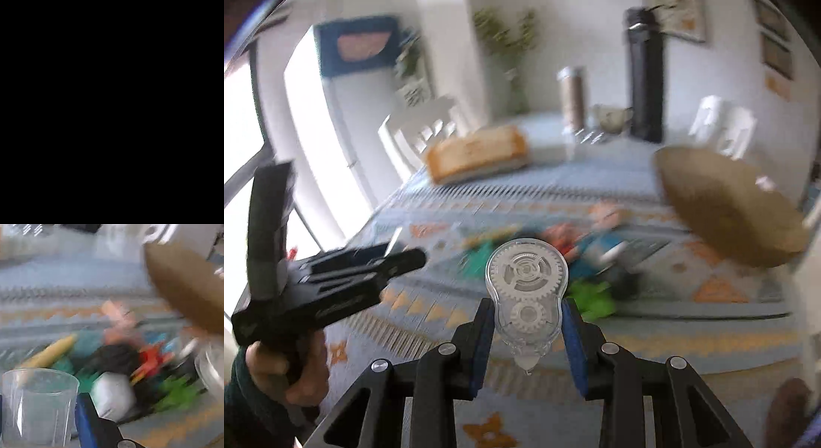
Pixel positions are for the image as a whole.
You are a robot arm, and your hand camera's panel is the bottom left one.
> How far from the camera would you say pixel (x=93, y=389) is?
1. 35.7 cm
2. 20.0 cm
2. 20.0 cm
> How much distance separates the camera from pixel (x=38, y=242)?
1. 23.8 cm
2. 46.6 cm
2. 46.6 cm
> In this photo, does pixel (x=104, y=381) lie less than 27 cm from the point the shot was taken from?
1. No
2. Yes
2. Yes
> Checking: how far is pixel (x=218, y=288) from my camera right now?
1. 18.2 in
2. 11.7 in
1. 18.2 in
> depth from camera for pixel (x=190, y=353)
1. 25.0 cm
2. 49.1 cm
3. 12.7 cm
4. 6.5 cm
1. 25.0 cm
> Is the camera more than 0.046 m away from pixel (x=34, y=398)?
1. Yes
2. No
1. Yes
